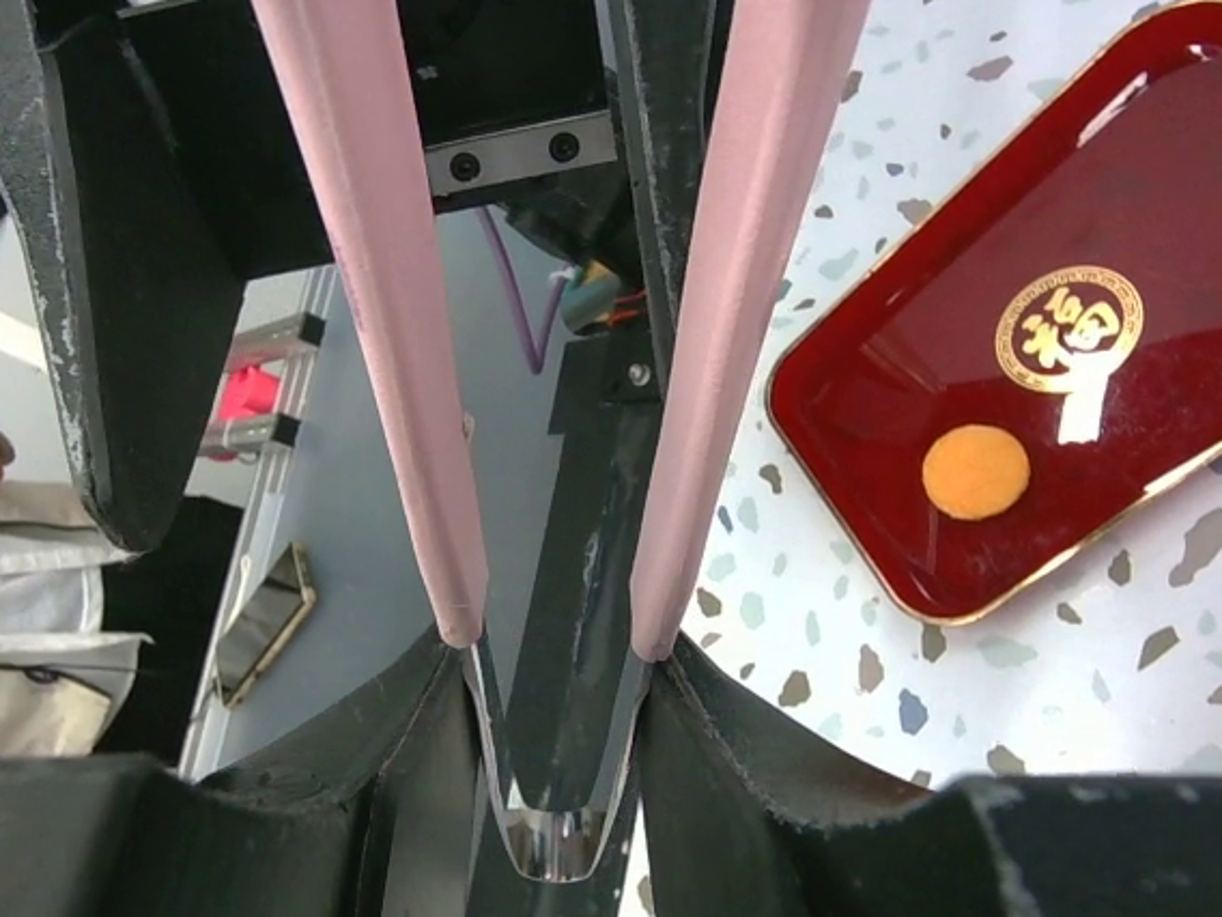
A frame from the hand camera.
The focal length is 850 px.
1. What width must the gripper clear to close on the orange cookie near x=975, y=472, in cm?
A grasp on the orange cookie near x=975, y=472 requires a jaw opening of about 4.2 centimeters.
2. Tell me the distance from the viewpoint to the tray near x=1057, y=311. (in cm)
The camera sees the tray near x=1057, y=311 at a depth of 35.6 centimeters.
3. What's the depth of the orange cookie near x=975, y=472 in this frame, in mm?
The estimated depth of the orange cookie near x=975, y=472 from the camera is 356 millimeters.
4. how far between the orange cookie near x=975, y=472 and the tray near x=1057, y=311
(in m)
Taking depth into account, the orange cookie near x=975, y=472 and the tray near x=1057, y=311 are 0.077 meters apart.
